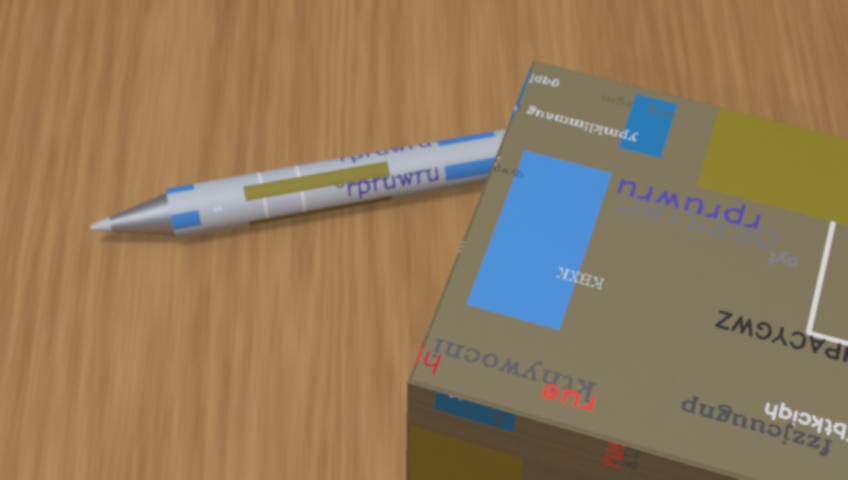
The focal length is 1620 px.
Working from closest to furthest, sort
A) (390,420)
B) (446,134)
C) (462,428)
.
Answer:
(462,428) < (390,420) < (446,134)

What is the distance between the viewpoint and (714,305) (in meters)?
0.36

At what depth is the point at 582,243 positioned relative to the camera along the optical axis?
0.37 m

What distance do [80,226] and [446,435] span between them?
5.42 inches

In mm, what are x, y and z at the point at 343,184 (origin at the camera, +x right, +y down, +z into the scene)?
(-22, -15, 437)

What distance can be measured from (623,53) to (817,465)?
181 mm

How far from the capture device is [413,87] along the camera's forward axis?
0.47 meters

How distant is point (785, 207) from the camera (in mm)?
375

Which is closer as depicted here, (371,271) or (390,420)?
(390,420)

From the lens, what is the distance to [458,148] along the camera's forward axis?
0.44 metres

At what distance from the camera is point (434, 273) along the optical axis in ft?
1.43

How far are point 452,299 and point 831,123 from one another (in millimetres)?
163

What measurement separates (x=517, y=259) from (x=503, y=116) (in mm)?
111

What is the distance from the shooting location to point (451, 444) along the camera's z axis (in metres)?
0.36

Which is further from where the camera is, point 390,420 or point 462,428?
point 390,420

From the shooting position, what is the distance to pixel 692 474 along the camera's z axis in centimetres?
33.9

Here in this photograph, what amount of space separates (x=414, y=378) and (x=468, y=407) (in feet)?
0.04

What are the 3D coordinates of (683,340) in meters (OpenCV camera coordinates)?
(0.056, 0.022, 0.353)

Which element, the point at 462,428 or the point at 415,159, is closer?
the point at 462,428

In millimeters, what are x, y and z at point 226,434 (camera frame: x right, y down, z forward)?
(-49, 49, 405)

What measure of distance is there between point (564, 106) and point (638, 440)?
92 mm

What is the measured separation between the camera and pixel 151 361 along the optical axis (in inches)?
16.44

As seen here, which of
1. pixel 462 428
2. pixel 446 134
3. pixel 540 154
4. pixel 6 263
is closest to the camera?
pixel 462 428
